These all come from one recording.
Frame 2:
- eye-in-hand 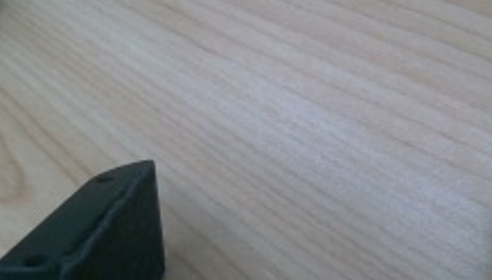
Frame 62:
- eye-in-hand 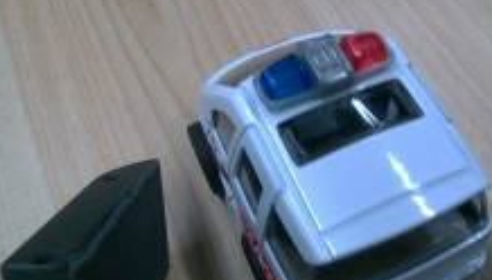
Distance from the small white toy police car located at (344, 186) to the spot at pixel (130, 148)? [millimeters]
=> 66 mm
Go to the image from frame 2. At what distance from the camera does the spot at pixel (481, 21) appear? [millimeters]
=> 129 mm
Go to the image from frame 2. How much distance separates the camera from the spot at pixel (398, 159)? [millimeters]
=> 112 mm
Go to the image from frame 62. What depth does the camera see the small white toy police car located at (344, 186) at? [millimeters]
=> 74 mm
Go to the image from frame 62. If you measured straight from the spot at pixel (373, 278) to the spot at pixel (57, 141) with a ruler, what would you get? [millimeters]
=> 86 mm
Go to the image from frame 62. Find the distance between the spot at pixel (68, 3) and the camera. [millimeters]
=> 150 mm
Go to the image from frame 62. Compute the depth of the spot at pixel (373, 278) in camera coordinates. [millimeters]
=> 76 mm
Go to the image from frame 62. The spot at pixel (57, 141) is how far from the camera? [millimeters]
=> 127 mm
